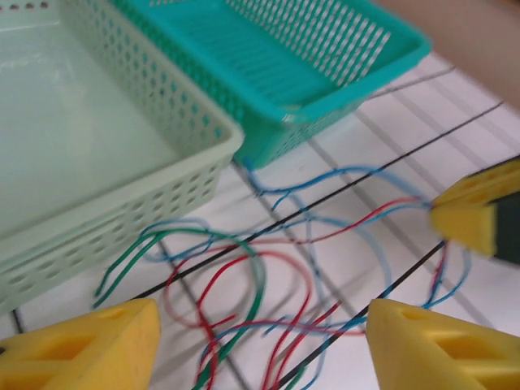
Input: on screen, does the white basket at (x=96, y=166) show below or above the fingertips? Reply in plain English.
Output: In the frame, the white basket at (x=96, y=166) is above the fingertips.
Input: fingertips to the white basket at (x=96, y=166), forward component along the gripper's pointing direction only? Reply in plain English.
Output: Close to 7.5 in.
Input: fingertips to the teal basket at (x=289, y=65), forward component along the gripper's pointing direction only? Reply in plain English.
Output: Close to 16.1 in.
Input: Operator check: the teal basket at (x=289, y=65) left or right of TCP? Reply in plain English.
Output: Right for the teal basket at (x=289, y=65).
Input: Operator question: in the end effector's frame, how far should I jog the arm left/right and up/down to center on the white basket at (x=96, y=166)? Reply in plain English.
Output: You'd move 5.6 in left and 1.1 in down.
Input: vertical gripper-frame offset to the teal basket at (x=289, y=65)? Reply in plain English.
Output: The teal basket at (x=289, y=65) is 1.5 in up.
